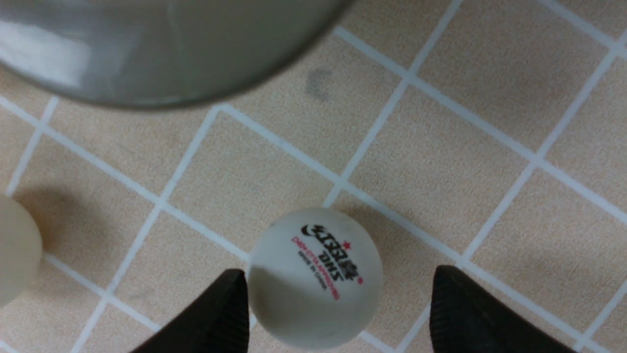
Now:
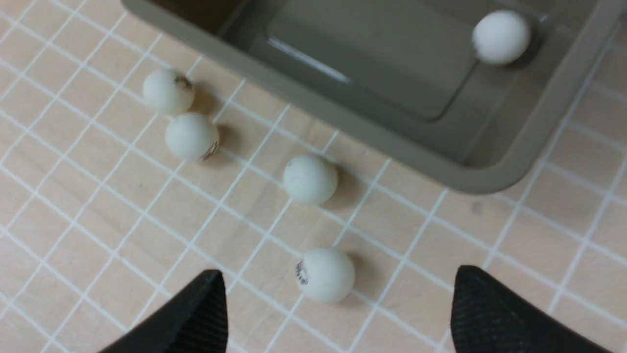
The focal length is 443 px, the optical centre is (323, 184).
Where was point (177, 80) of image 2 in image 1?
out of view
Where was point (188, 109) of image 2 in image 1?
out of view
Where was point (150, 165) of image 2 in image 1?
out of view
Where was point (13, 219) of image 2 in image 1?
out of view
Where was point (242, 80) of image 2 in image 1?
out of view
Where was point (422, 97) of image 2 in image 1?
out of view
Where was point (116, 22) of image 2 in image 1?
out of view
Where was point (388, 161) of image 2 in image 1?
out of view
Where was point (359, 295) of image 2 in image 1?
[75, 273]
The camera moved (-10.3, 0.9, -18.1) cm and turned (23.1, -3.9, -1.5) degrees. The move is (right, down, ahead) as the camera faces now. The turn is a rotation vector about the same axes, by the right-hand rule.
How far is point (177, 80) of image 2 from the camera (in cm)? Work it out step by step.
Match in image 1: out of view, so can't triangulate
Depth by eye ≈ 35.2 cm
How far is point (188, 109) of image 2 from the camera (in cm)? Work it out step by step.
Match in image 1: out of view, so can't triangulate
Depth by eye ≈ 38.1 cm
